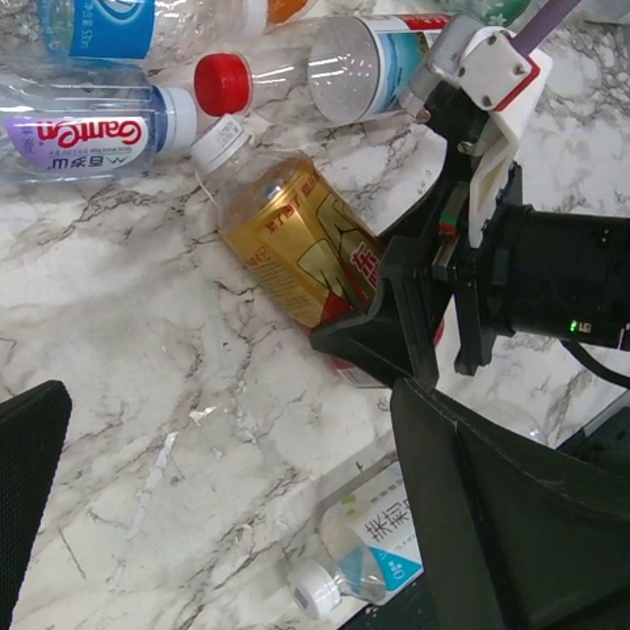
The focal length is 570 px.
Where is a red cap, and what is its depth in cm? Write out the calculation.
Pixel: (221, 78)
Endpoints: (219, 54), (225, 113)
Size in the image = sqrt((225 - 219)**2 + (113 - 54)**2) = 59 px
Physical size ~ 3.1 cm
Distance from the camera = focal length * physical size / size in the image = 570 * 3.1 / 59 = 29.9 cm
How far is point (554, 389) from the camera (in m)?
0.52
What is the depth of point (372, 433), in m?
0.40
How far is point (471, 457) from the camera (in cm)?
10.0
